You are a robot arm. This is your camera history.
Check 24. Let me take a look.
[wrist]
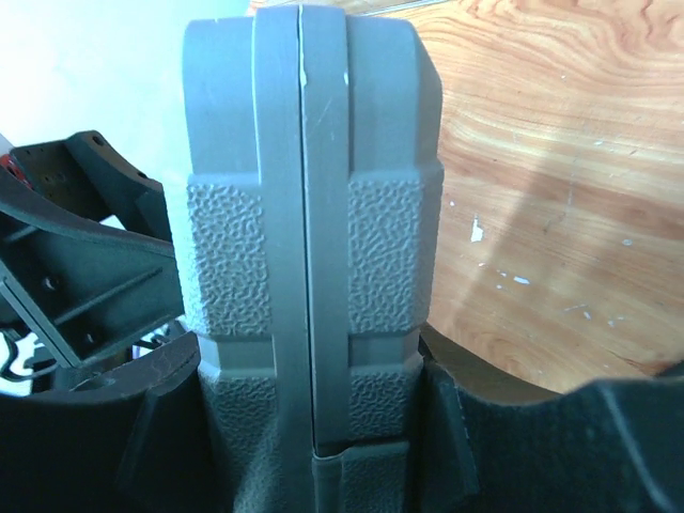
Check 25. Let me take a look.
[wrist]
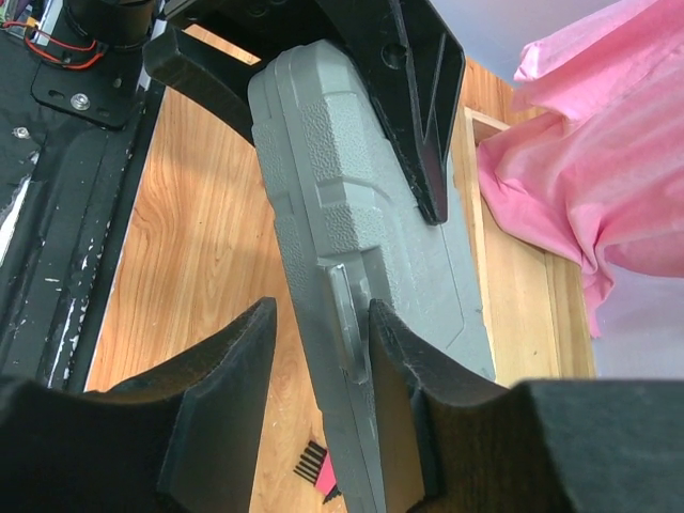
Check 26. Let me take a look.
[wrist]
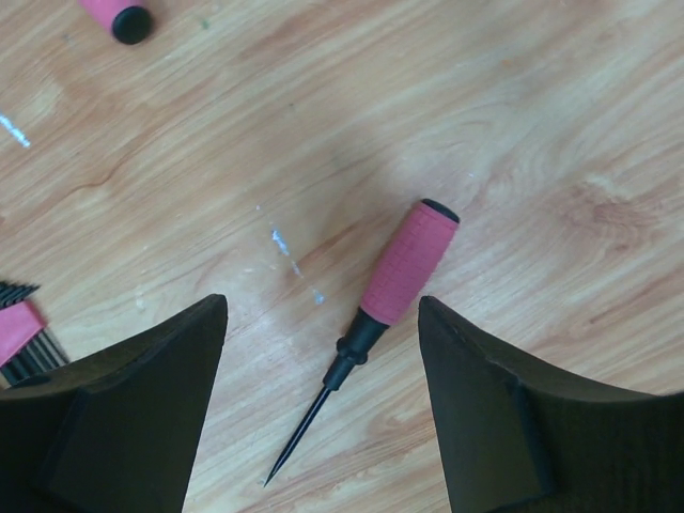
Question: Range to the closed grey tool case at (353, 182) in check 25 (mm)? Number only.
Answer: 145

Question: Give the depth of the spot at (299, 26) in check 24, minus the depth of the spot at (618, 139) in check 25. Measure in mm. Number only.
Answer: -412

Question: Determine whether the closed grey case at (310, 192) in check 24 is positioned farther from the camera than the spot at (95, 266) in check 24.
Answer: no

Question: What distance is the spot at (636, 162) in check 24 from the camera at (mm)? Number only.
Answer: 206

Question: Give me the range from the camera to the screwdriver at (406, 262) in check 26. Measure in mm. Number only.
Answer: 175

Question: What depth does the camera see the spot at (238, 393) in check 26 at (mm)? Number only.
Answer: 207

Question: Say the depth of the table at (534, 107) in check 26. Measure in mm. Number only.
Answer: 181

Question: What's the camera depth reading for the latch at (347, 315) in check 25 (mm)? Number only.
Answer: 143

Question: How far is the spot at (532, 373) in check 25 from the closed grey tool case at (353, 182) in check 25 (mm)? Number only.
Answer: 556

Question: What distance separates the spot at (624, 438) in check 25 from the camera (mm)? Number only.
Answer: 31

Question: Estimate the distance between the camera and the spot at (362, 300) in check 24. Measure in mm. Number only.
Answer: 76

